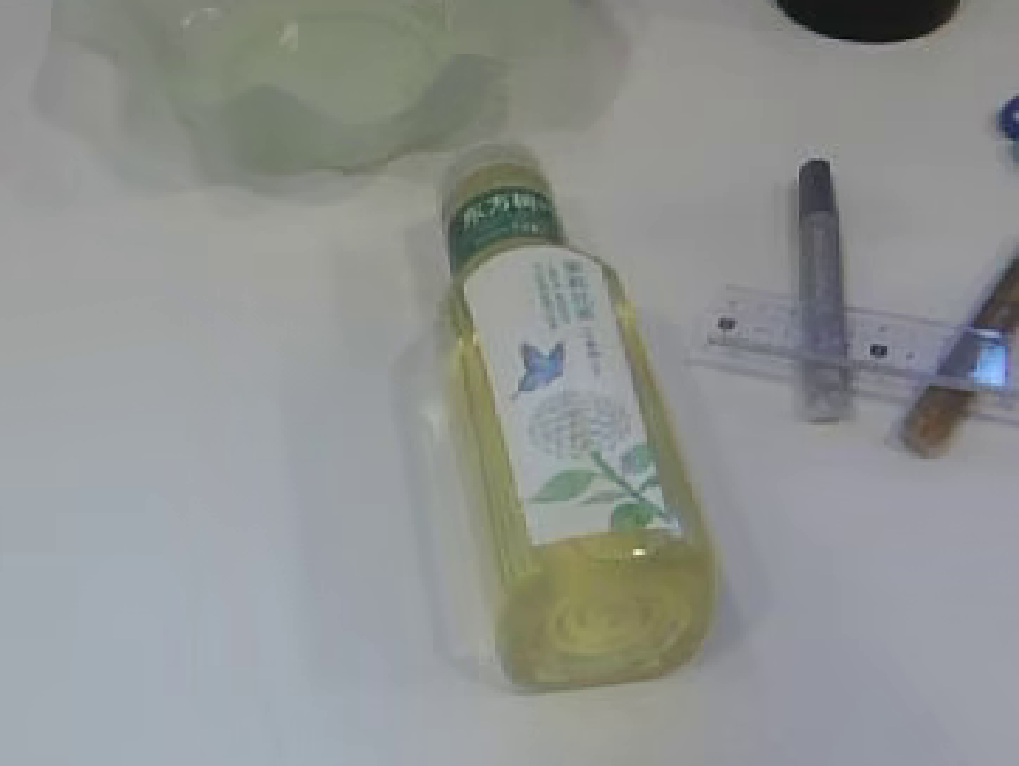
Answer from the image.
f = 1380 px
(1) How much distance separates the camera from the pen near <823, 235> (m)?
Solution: around 0.513 meters
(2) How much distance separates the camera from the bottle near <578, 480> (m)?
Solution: around 0.383 meters
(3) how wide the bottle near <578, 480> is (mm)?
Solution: around 59 millimeters
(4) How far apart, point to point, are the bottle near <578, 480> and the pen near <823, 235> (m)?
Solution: around 0.197 meters
